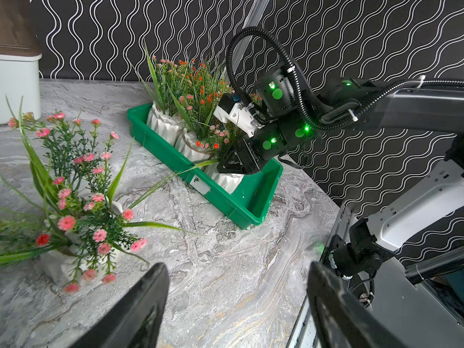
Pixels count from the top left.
The range from the camera to the storage box @ (236,204) is 405mm.
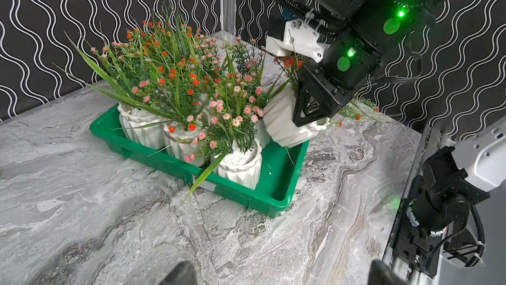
The range from the camera to the tilted potted gypsophila @ (279,121) is 380mm.
